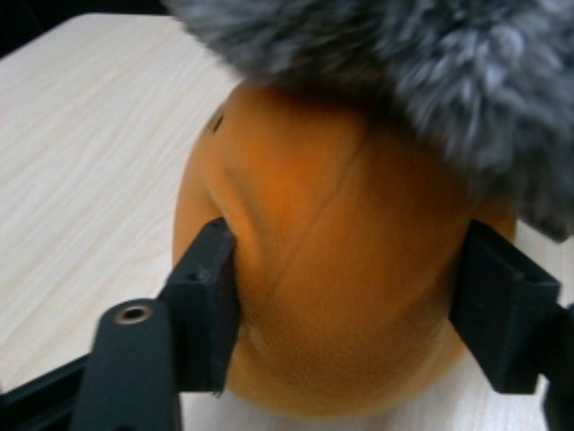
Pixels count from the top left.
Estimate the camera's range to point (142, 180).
11 inches.

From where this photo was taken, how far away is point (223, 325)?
3 inches.

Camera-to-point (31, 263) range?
10 inches.

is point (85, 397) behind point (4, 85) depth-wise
No.

